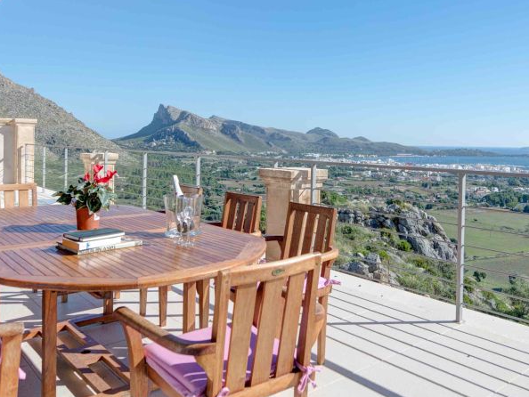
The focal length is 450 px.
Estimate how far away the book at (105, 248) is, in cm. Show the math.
Edge pixels: (56, 246), (142, 244)
True size ≈ 37.1 cm
Size in the image = √((142 - 56)² + (246 - 244)²) = 86 px
Distance = focal length × true size / size in the image = 450 × 37.1 / 86 = 194.1 cm
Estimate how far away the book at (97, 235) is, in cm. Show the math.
Edge pixels: (63, 237), (124, 232)
True size ≈ 26.9 cm
Size in the image = √((124 - 63)² + (237 - 232)²) = 61 px
Distance = focal length × true size / size in the image = 450 × 26.9 / 61 = 198.4 cm
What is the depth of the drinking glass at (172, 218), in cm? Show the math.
Edge pixels: (170, 193), (172, 238)
True size ≈ 22.5 cm
Size in the image = √((172 - 170)² + (238 - 193)²) = 45 px
Distance = focal length × true size / size in the image = 450 × 22.5 / 45 = 225.0 cm
